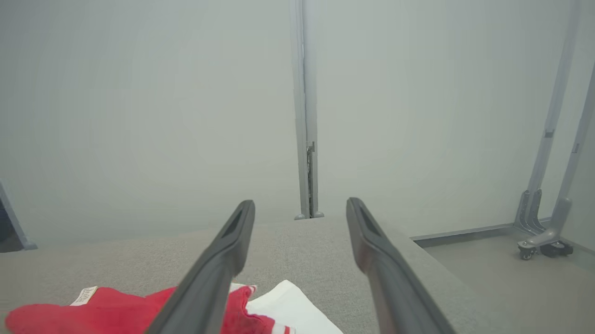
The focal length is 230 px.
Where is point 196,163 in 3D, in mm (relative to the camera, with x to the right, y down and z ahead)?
(-330, -75, 749)

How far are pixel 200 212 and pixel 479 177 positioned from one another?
3.657ft

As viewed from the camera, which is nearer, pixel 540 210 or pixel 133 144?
pixel 133 144

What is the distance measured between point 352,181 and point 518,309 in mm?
653

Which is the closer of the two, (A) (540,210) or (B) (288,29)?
(B) (288,29)

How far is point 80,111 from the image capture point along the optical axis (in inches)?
25.63

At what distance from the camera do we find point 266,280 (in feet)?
1.099

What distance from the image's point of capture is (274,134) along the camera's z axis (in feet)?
2.487

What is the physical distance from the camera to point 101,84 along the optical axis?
2.089 ft

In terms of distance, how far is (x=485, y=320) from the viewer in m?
0.272

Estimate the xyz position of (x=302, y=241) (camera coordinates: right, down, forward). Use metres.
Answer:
(0.011, 0.107, 0.438)

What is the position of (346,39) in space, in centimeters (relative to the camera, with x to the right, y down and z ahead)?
(15.2, -45.5, 70.1)

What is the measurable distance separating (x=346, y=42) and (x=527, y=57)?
0.710 m

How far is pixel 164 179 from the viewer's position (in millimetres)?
750

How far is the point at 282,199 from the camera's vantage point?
83.4 centimetres

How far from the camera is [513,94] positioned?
0.840m

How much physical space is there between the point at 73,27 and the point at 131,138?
0.320 metres

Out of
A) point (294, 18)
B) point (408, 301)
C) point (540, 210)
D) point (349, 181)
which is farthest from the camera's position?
point (540, 210)

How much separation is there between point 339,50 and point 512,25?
25.28 inches

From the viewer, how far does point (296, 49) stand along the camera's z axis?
689mm

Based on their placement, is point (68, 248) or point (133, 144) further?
point (133, 144)

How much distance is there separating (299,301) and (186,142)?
2.048 ft

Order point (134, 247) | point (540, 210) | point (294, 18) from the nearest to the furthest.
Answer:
1. point (134, 247)
2. point (294, 18)
3. point (540, 210)
